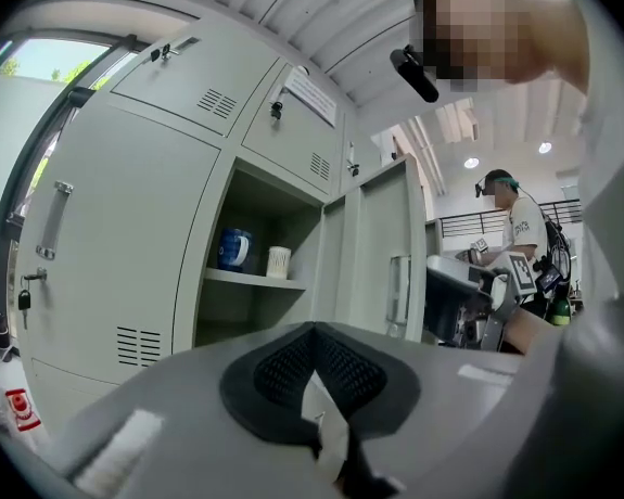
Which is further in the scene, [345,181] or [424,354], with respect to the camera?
[345,181]

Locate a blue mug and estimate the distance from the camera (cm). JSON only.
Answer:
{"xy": [230, 247], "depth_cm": 32.9}

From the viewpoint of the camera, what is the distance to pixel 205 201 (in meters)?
0.24

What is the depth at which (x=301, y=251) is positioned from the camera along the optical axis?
0.47 metres

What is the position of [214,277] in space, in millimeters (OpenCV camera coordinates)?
(-174, 50, 269)

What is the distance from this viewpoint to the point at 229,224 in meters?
0.55

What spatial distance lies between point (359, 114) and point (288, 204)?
1.65m

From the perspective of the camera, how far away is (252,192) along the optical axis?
40.0 centimetres

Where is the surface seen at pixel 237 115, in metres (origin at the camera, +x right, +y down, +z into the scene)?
(-0.159, -0.277, 0.266)

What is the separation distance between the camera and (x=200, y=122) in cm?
22.0

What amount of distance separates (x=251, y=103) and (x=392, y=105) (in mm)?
1576

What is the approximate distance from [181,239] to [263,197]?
10.20 inches

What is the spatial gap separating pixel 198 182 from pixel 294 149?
9.50 inches

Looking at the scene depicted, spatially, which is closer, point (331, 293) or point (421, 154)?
point (331, 293)

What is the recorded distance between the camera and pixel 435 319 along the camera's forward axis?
0.19 meters

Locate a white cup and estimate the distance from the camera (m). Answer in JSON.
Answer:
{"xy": [279, 260], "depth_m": 0.400}

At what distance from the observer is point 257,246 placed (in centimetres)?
62.7

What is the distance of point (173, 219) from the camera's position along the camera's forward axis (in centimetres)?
20.3

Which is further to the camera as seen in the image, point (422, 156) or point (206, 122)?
point (422, 156)
